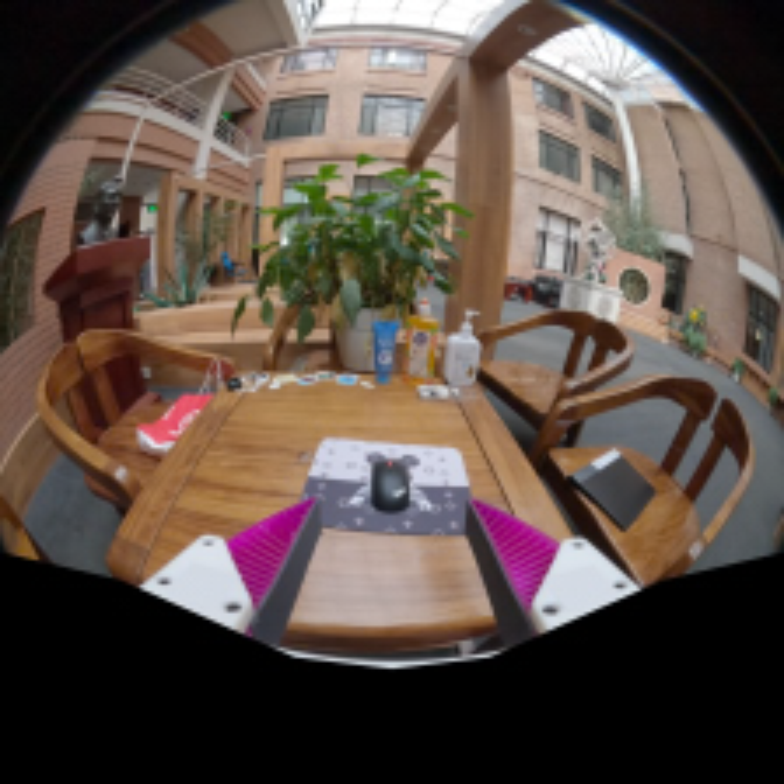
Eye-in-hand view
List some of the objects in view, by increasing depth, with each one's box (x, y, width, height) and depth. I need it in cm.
- black computer mouse: [371, 458, 39, 53]; 43.2 cm
- red bag: [136, 360, 84, 95]; 64.0 cm
- black notebook: [570, 448, 84, 84]; 66.6 cm
- orange liquid bottle: [406, 298, 32, 87]; 74.2 cm
- blue tube: [374, 322, 25, 63]; 74.9 cm
- white pump bottle: [444, 312, 36, 73]; 76.8 cm
- wooden chair: [262, 304, 74, 67]; 109.5 cm
- wooden chair: [476, 312, 158, 118]; 118.8 cm

